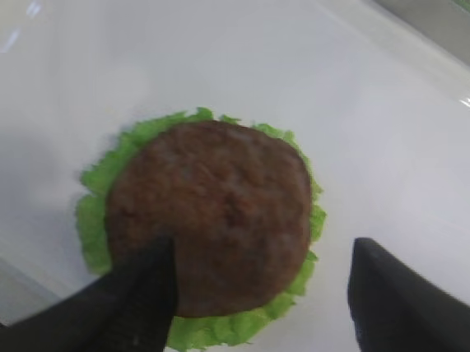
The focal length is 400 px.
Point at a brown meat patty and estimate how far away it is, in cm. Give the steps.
Location: (224, 187)
Edges: (105, 219), (309, 219)
Apparent span = 309 - 105 = 204 px
Real span: about 9.0 cm
Depth = focal length * real span / apparent span = 400 * 9.0 / 204 = 17.6 cm
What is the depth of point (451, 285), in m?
0.217
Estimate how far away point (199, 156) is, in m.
0.178
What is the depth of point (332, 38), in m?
0.218
